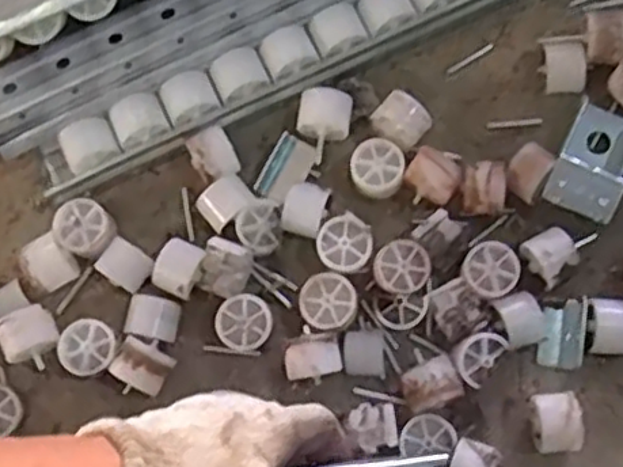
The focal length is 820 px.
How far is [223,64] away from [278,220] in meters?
0.11

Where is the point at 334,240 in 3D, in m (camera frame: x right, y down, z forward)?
(0.015, 0.005, 0.528)

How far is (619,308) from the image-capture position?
0.51 m

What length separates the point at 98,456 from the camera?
0.37 meters

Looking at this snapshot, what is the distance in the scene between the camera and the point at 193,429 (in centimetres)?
40.2

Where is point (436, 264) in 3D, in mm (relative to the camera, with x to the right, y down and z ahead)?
(80, 20, 524)

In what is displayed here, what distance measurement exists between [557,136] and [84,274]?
13.02 inches

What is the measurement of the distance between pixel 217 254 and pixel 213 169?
0.06 m

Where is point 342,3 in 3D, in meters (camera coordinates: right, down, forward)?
(0.021, -0.153, 0.543)

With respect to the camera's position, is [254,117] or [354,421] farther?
[254,117]

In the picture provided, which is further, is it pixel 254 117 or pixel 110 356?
pixel 254 117

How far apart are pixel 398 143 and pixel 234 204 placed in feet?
0.38

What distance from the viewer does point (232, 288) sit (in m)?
0.52

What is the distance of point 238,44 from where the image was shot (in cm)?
54.0

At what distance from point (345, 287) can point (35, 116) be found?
0.724ft

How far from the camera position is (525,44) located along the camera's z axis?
0.57 m

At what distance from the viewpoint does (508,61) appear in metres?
0.56

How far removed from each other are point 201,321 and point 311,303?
7.7 centimetres

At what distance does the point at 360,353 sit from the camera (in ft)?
1.70

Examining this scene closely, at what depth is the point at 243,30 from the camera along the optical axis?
0.54 meters

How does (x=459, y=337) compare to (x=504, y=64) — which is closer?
(x=459, y=337)
